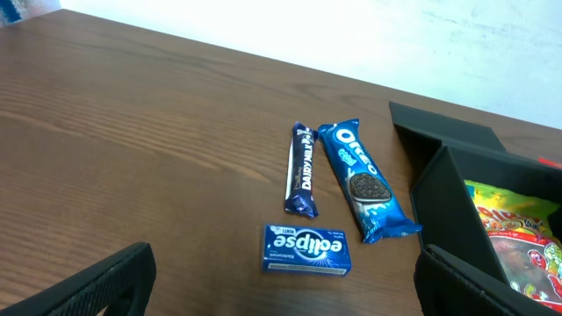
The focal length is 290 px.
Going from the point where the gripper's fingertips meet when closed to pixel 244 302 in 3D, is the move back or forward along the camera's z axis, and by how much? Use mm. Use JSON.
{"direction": "forward", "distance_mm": 130}

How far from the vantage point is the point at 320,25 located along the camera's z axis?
55.7 cm

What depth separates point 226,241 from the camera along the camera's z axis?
262 mm

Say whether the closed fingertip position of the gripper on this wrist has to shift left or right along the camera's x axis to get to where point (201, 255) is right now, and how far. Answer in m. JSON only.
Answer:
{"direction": "left", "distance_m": 0.070}

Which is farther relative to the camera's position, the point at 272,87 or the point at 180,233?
the point at 272,87

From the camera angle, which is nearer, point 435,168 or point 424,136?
point 435,168

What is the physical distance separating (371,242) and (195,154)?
0.719ft

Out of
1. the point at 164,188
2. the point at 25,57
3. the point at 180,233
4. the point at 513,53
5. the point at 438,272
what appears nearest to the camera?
the point at 438,272

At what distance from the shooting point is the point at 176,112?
1.294 feet

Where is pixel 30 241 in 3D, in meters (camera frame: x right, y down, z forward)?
(-0.205, 0.068, 0.229)

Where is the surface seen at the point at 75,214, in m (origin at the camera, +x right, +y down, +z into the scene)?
(-0.187, 0.051, 0.254)

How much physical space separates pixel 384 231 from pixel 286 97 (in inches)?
11.34

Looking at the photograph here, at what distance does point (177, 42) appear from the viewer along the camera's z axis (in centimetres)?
57.2

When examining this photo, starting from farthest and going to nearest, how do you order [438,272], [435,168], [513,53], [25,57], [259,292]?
1. [513,53]
2. [25,57]
3. [435,168]
4. [259,292]
5. [438,272]

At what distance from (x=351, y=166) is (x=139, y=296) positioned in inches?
10.56

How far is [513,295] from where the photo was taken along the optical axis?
2.42 inches

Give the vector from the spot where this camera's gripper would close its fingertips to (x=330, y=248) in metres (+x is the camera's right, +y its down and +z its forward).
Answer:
(0.043, 0.046, 0.155)

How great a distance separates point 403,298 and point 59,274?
0.283 metres

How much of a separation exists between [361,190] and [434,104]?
0.391m

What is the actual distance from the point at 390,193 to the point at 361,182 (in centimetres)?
3.1

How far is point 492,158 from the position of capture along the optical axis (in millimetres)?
308

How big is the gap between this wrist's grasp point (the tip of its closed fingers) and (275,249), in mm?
151

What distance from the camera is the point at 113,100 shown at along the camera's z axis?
39.0cm

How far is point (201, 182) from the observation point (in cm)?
31.0

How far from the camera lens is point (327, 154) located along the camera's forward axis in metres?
0.369

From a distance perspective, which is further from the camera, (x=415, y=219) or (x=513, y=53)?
(x=513, y=53)

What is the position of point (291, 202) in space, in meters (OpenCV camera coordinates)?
(0.008, 0.045, 0.290)
